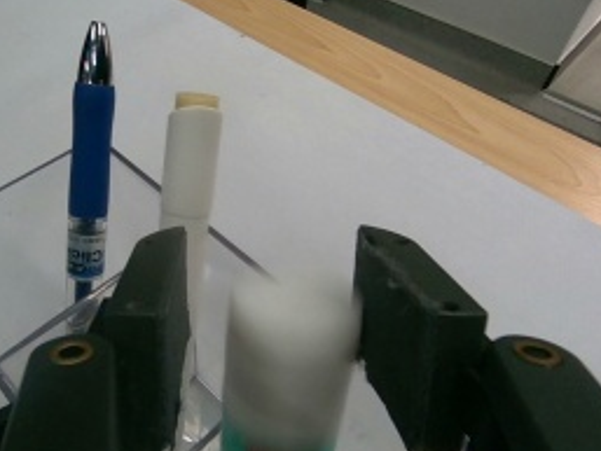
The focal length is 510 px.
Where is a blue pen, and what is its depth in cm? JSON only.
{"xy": [90, 155], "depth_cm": 14.2}
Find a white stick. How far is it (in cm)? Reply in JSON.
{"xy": [190, 160], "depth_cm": 11.6}
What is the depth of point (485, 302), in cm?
23.8
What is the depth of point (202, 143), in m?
0.12
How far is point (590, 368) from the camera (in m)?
0.22
